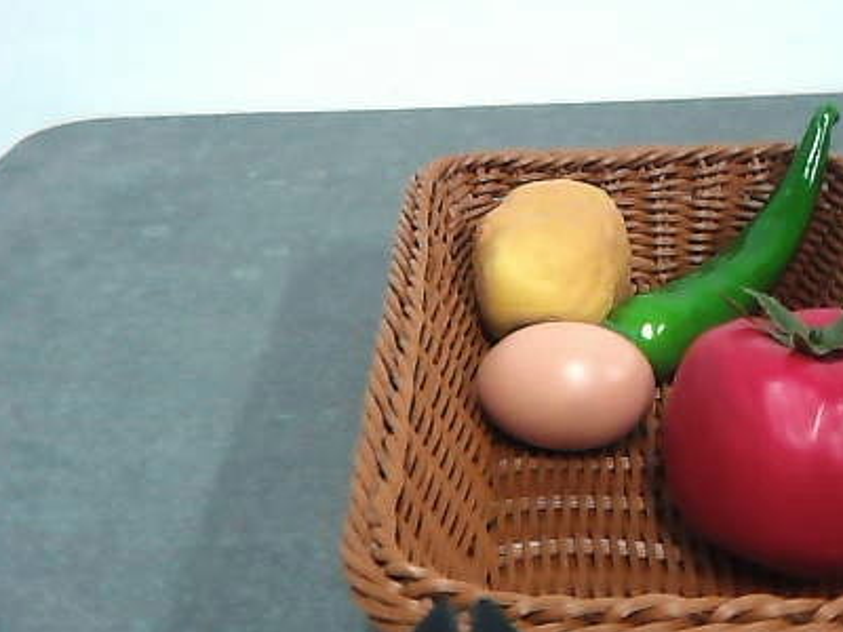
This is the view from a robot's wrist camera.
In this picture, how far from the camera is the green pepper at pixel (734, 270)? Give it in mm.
That's 377 millimeters.
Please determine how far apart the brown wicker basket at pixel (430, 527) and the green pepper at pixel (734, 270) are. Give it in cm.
Estimated: 18.8 centimeters.
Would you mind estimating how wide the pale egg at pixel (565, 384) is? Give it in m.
Somewhere near 0.059 meters.
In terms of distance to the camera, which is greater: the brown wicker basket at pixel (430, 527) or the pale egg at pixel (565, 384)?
The pale egg sits farther back.
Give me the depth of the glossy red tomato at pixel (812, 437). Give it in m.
Roughly 0.237 meters.
